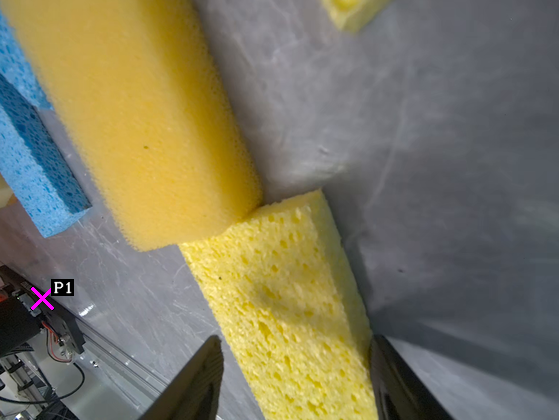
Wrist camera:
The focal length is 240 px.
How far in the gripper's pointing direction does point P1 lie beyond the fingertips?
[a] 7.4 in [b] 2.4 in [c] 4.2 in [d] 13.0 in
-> [a] 7.4 in
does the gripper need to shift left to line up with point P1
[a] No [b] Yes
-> [b] Yes
